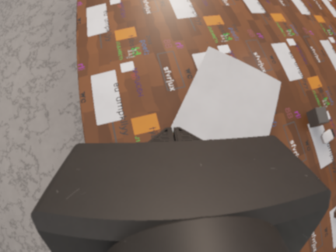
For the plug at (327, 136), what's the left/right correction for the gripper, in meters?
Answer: Right: 0.281 m
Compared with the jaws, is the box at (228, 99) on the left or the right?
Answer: Right
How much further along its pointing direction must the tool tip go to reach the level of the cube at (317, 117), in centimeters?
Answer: Approx. 9.1 cm
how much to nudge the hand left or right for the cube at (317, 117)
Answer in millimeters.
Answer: Right: 243 mm
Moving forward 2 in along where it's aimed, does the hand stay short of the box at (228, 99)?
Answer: Yes
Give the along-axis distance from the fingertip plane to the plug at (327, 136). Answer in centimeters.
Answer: Approx. 8.7 cm
